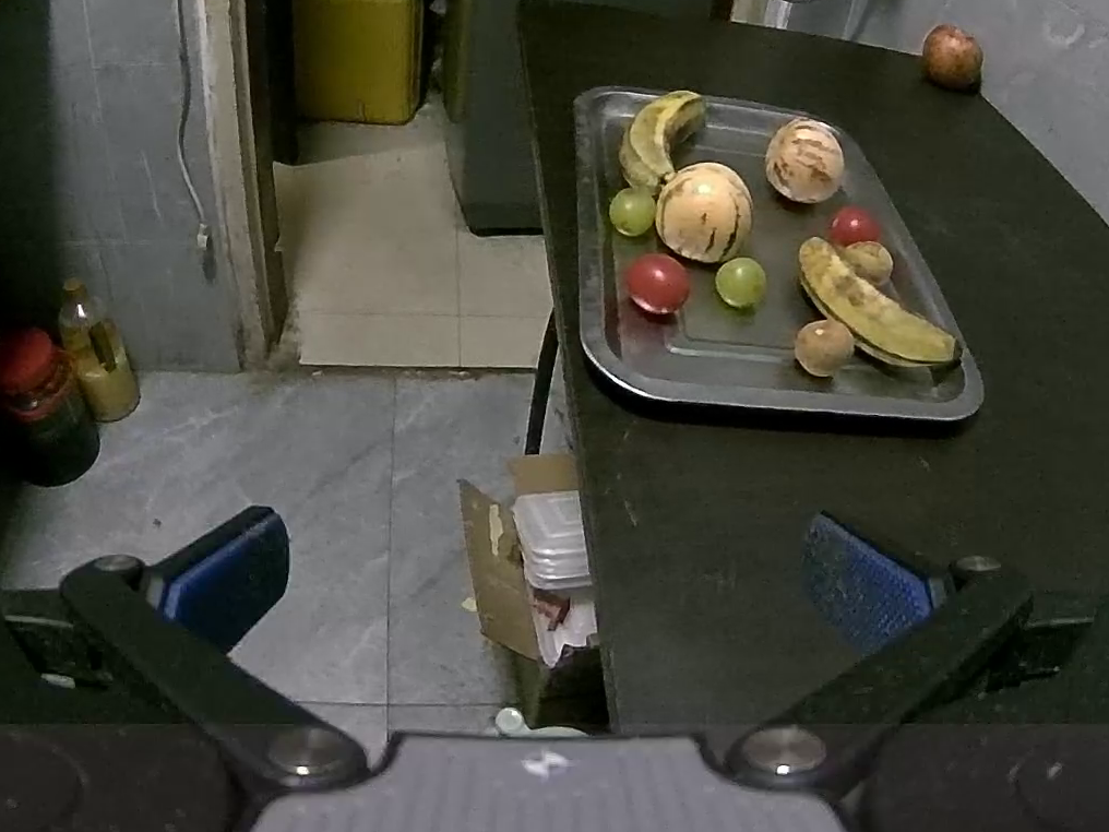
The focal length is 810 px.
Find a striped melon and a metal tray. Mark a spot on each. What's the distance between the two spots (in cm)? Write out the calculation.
Striped melon: pixel (704, 205), depth ~ 41.3 cm
Metal tray: pixel (711, 353), depth ~ 38.3 cm
Offset across the image ~ 7.5 cm
Depth offset = 41.3 - 38.3 = 3.0 cm
Straight-line distance = sqrt(offset across the image**2 + depth offset**2) = sqrt(7.5**2 + 3.0**2) = 8.1 cm
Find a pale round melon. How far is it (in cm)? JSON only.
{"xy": [801, 161], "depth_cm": 47.2}
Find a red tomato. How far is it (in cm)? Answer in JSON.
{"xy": [656, 278], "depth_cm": 38.7}
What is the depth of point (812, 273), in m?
0.41
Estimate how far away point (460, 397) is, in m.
1.35
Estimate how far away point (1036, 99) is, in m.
0.65
